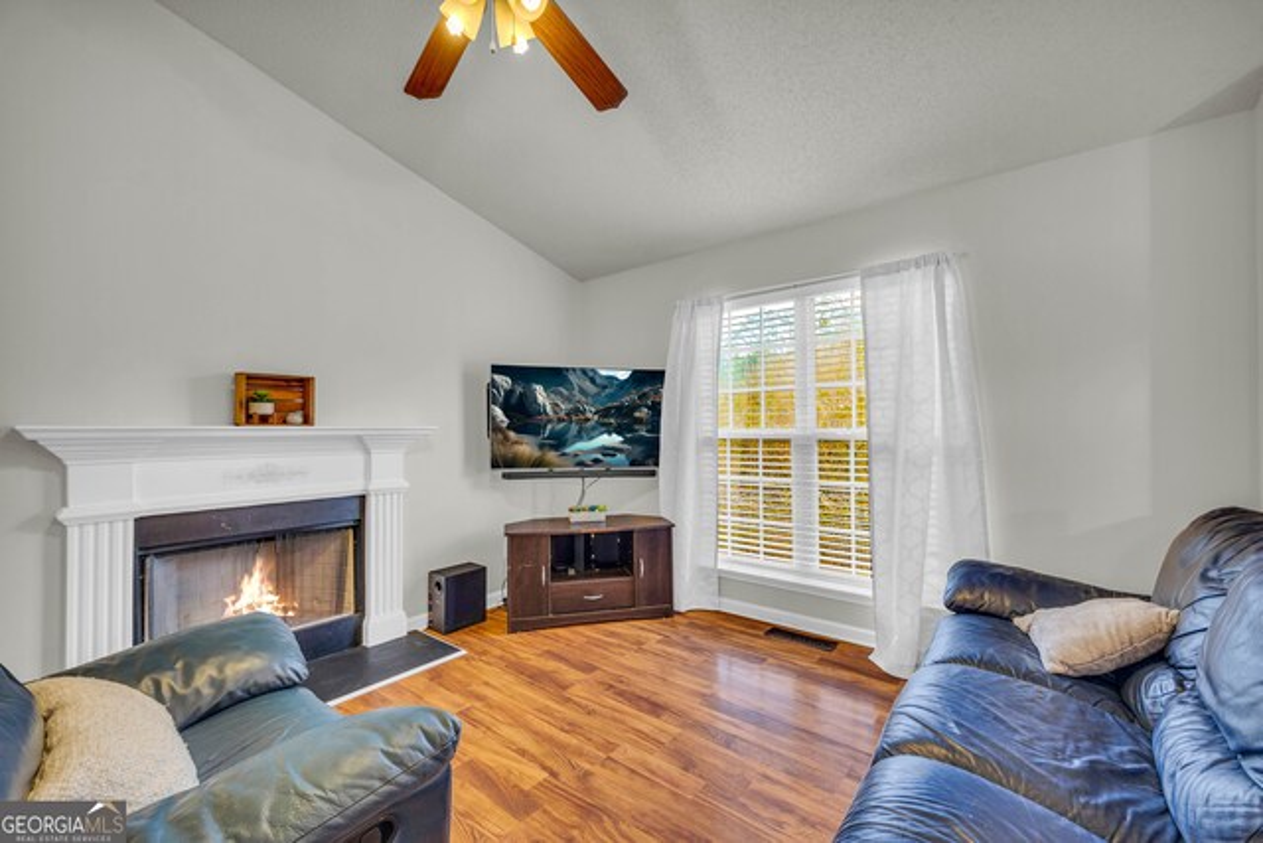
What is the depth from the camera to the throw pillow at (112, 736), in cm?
97.2
